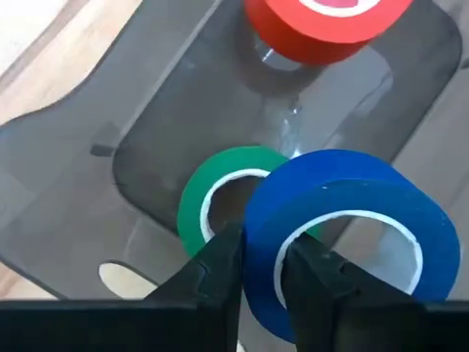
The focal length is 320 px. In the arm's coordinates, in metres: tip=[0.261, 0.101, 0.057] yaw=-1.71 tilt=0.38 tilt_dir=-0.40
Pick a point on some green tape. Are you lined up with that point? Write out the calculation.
Green tape: pixel (242, 161)
Where the gripper would land: (260, 234)
Offset right in the picture ≈ -0.001 m
Offset up in the picture ≈ 0.029 m
Picture right, in the arm's axes = (cos(yaw), sin(yaw)) = (cos(-1.71), sin(-1.71)) = (-0.139, -0.990)
Picture up, in the arm's axes = (-sin(yaw), cos(yaw)) = (0.990, -0.139)
Move = offset right * picture right + offset up * picture up = -0.001 * (-0.139, -0.990) + 0.029 * (0.990, -0.139) = (0.029, -0.003) m
New position = tip + move = (0.261, 0.101) + (0.029, -0.003) = (0.290, 0.098) m
Length of the move = sqrt(0.029^2 + (-0.003)^2) = 0.029 m
Lined up (within 0.02 m)? 0.029 >= 0.02, so no
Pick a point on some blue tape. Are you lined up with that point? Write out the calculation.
Blue tape: pixel (331, 181)
Where the gripper would land: (260, 234)
Offset right in the picture ≈ 0.014 m
Offset up in the picture ≈ 0.018 m
Picture right, in the arm's axes = (cos(yaw), sin(yaw)) = (cos(-1.71), sin(-1.71)) = (-0.139, -0.990)
Picture up, in the arm's axes = (-sin(yaw), cos(yaw)) = (0.990, -0.139)
Move = offset right * picture right + offset up * picture up = 0.014 * (-0.139, -0.990) + 0.018 * (0.990, -0.139) = (0.016, -0.016) m
New position = tip + move = (0.261, 0.101) + (0.016, -0.016) = (0.277, 0.085) m
Length of the move = sqrt(0.016^2 + (-0.016)^2) = 0.023 m
Lined up (within 0.02 m)? 0.023 >= 0.02, so no
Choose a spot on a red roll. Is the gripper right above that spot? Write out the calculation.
Red roll: pixel (317, 30)
Where the gripper would land: (260, 234)
Offset right in the picture ≈ 0.024 m
Offset up in the picture ≈ 0.076 m
Picture right, in the arm's axes = (cos(yaw), sin(yaw)) = (cos(-1.71), sin(-1.71)) = (-0.139, -0.990)
Picture up, in the arm's axes = (-sin(yaw), cos(yaw)) = (0.990, -0.139)
Move = offset right * picture right + offset up * picture up = 0.024 * (-0.139, -0.990) + 0.076 * (0.990, -0.139) = (0.072, -0.034) m
New position = tip + move = (0.261, 0.101) + (0.072, -0.034) = (0.333, 0.067) m
Length of the move = sqrt(0.072^2 + (-0.034)^2) = 0.080 m
Lined up (within 0.02 m)? 0.080 >= 0.02, so no
